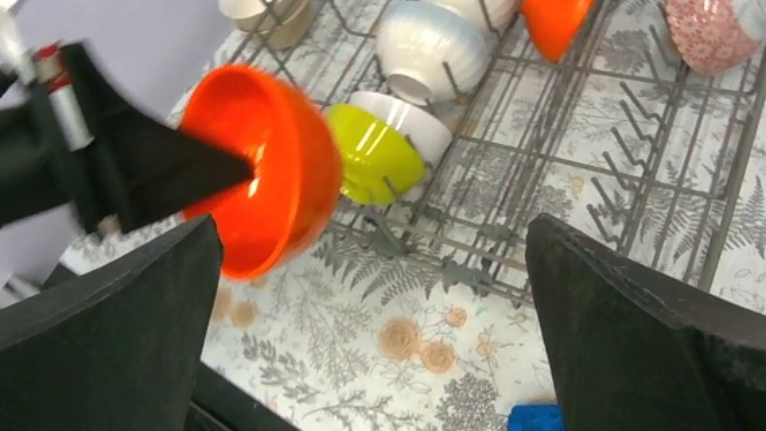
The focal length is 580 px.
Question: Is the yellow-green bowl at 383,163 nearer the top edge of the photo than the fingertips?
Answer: yes

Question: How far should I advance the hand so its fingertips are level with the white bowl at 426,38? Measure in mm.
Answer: about 354 millimeters

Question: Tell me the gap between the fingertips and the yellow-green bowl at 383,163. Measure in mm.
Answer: about 361 millimeters

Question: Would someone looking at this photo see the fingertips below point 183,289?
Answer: no

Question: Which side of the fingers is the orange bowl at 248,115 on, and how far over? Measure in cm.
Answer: left by 7.1 centimeters

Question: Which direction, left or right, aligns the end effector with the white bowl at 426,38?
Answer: right

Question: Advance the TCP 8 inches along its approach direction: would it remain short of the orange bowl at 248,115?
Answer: no

